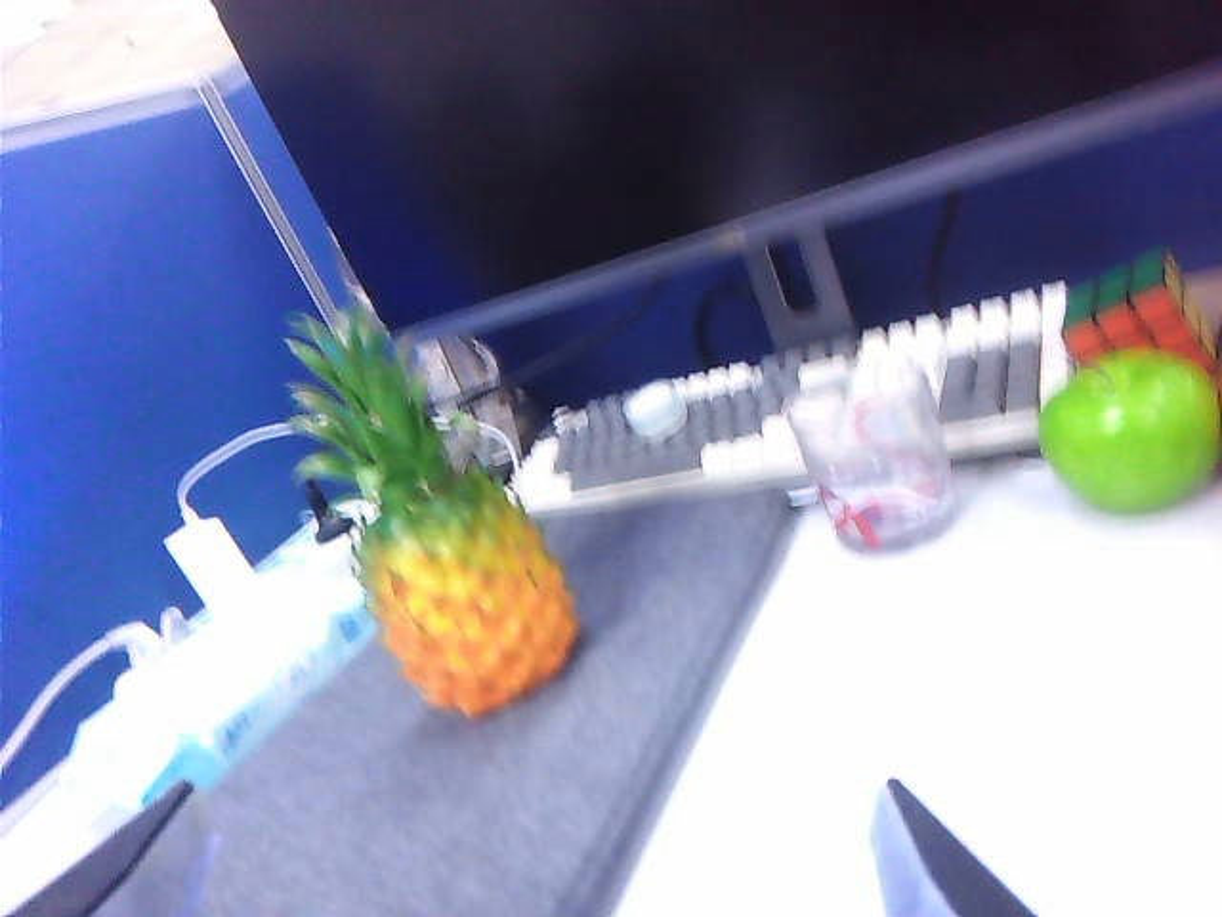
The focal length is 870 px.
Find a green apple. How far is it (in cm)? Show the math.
Location: (1131, 428)
Endpoints: (1129, 352), (1129, 511)
Size in pixels = 511 - 352 = 159 px
Actual size ≈ 7.9 cm
Depth = focal length · actual size / size in pixels = 870 · 7.9 / 159 = 43.2 cm
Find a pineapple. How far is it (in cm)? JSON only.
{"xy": [461, 574], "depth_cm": 44.2}
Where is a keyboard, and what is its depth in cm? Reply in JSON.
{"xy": [995, 362], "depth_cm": 54.0}
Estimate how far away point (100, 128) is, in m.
0.78
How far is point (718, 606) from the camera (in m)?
0.48
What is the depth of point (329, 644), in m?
0.62
